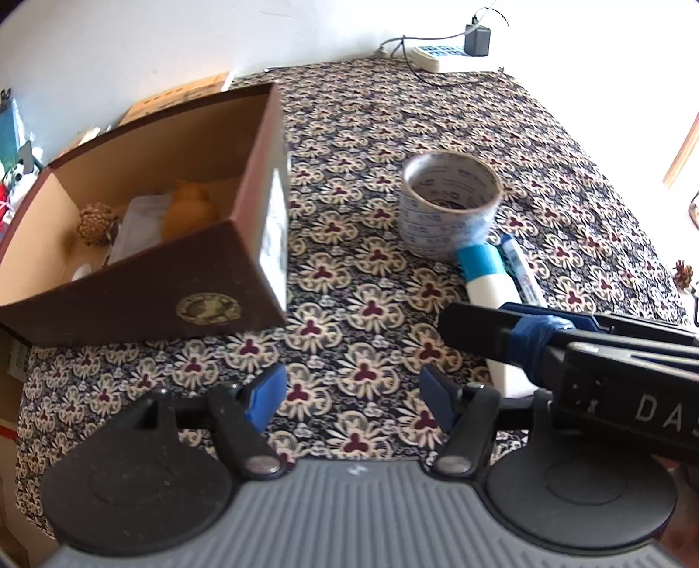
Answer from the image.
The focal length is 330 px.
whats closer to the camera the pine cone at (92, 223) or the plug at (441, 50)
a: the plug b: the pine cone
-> b
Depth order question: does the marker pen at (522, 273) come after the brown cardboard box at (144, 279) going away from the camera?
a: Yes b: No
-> a
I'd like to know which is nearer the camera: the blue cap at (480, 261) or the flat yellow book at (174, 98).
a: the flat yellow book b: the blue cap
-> b
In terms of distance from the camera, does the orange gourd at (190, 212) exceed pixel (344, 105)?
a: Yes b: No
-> b
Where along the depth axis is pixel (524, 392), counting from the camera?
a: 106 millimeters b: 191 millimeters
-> b
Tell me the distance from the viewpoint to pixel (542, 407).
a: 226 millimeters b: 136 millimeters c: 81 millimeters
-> c
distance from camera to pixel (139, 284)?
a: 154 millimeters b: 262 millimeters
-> a
